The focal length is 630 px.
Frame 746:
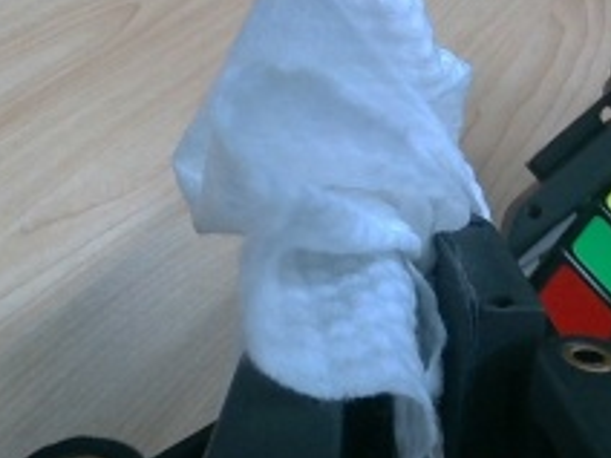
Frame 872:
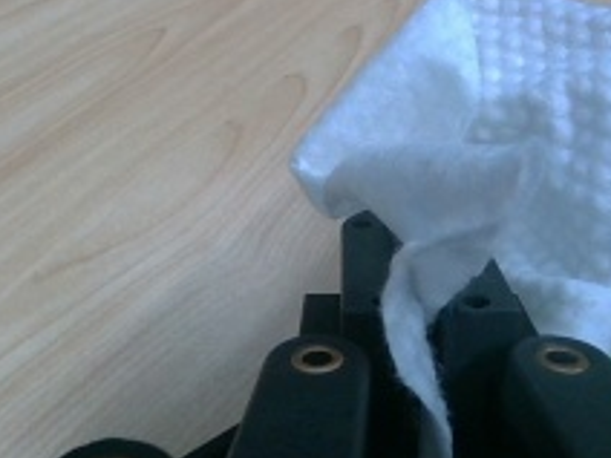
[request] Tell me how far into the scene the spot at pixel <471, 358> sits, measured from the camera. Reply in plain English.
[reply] It's roughly 7.6 cm from the lens.
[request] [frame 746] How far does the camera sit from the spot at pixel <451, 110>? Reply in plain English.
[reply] Depth: 9.4 cm.
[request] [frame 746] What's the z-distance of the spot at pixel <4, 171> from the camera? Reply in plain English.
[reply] Depth: 22.2 cm.
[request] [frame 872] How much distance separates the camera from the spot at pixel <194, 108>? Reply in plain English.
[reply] It's about 25.9 cm away.
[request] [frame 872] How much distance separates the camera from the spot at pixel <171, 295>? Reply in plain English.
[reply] The spot at pixel <171, 295> sits about 20.5 cm away.
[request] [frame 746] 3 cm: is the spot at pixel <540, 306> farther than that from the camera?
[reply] yes
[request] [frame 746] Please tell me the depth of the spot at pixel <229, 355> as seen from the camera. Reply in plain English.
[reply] Estimated at 19.8 cm.
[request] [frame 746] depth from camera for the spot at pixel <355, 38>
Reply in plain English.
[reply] It's 8.6 cm away.
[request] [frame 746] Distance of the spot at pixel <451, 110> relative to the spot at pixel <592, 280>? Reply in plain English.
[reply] They're about 4.3 cm apart.
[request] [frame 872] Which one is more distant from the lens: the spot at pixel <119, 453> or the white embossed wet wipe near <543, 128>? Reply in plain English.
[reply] The white embossed wet wipe near <543, 128>.
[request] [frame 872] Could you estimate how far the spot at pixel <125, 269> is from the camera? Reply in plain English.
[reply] 21.0 cm from the camera.
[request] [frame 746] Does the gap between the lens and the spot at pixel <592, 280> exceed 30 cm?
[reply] no
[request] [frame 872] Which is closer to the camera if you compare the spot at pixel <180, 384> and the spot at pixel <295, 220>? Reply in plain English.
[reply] The spot at pixel <180, 384>, I think.
